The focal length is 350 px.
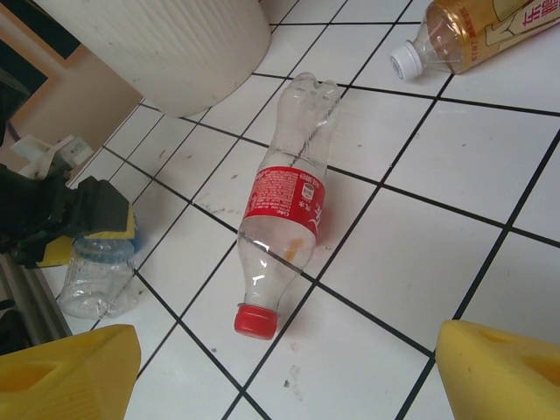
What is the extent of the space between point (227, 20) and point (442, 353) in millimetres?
451

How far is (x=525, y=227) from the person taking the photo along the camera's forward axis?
0.226 metres

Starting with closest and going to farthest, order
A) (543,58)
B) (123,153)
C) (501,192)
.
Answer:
(501,192) < (543,58) < (123,153)

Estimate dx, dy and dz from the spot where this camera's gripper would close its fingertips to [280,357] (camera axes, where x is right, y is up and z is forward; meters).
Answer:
(-0.002, -0.075, 0.168)

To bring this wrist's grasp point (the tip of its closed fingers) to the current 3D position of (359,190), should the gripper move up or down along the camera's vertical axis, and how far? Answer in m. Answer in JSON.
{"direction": "up", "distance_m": 0.055}

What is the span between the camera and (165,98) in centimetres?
48.7

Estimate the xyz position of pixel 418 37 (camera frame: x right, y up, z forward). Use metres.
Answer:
(0.122, 0.155, 0.301)

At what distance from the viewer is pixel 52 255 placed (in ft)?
1.196

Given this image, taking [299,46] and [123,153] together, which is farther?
[123,153]

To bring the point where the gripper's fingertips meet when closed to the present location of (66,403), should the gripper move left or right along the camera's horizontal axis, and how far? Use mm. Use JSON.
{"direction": "left", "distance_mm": 42}

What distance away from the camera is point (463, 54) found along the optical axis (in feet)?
0.928

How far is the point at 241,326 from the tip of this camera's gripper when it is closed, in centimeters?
15.5

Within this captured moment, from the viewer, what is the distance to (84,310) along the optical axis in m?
0.373

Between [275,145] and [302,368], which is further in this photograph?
[275,145]

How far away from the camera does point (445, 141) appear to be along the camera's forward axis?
0.942 feet

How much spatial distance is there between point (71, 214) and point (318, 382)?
25.5 cm

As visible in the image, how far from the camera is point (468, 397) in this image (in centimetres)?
7.9

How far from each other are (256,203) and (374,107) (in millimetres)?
169

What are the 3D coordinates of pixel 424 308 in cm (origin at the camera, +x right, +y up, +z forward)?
(9.7, -6.4, 23.1)

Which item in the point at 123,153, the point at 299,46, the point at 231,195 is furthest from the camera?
the point at 123,153

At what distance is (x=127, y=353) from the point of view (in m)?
0.087

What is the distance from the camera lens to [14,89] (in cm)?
25.8

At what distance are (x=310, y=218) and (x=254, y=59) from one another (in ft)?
1.030

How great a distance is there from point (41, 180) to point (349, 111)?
0.306 meters

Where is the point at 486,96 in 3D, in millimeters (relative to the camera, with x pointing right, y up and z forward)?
(174, 99, 289)

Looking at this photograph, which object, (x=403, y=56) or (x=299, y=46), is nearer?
(x=403, y=56)

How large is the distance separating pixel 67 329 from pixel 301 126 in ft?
1.159
